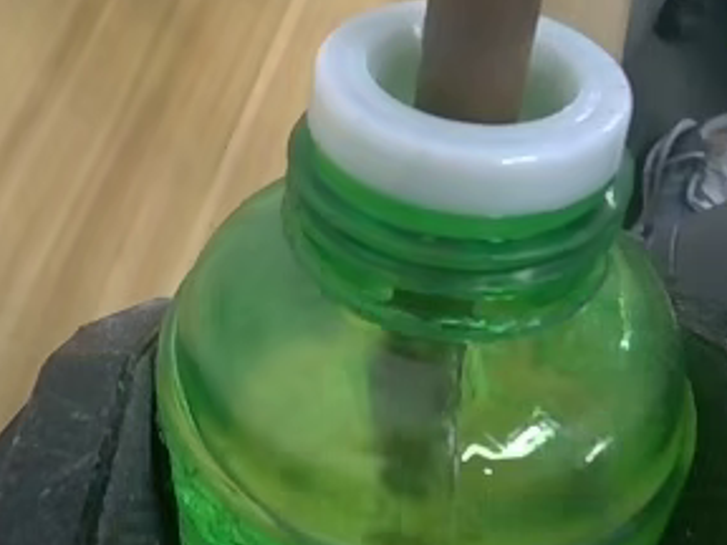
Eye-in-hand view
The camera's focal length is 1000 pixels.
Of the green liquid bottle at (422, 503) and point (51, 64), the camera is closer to the green liquid bottle at (422, 503).
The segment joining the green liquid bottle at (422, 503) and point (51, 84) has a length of 0.20 m.
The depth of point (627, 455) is 0.07 m.
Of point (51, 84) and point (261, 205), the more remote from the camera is point (51, 84).
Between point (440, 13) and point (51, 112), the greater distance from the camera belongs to point (51, 112).
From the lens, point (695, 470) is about 0.08 m away.
